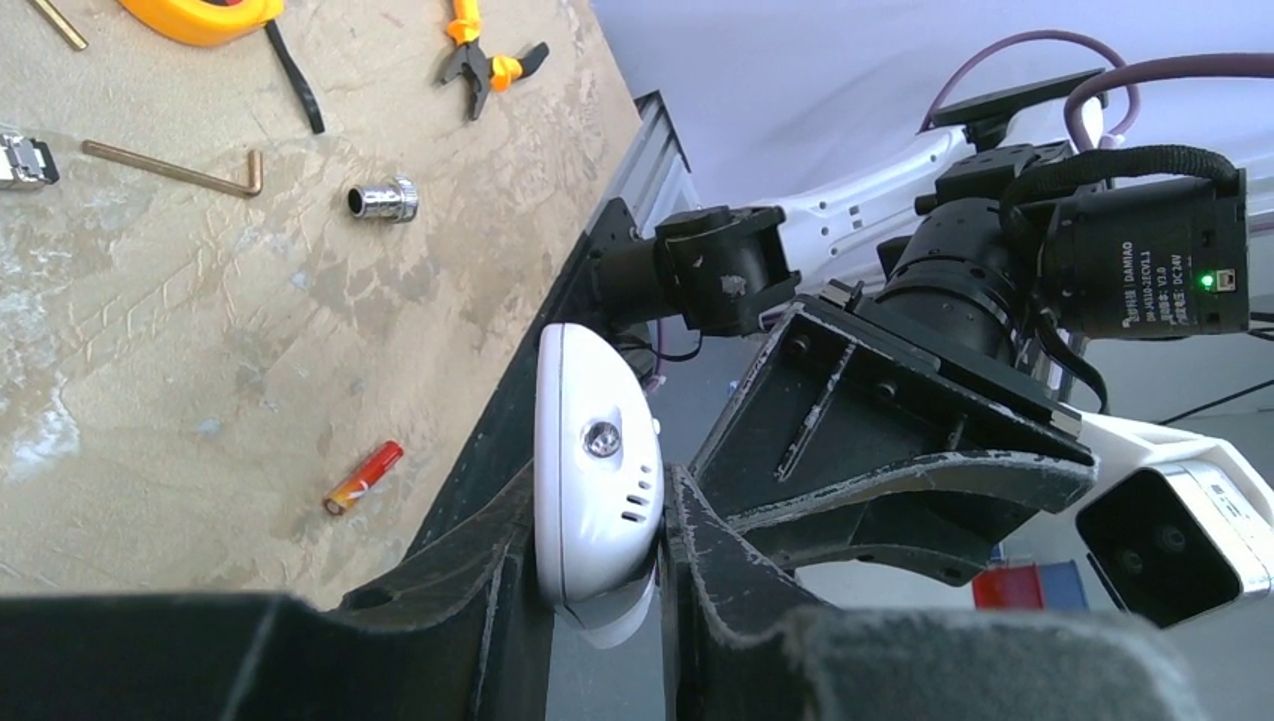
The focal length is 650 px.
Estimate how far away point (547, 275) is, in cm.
46.2
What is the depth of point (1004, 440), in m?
0.191
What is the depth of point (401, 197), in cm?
32.0
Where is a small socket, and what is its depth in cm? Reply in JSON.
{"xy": [386, 202], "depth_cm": 31.5}
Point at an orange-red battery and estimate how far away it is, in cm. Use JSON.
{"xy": [338, 502], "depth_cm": 27.4}
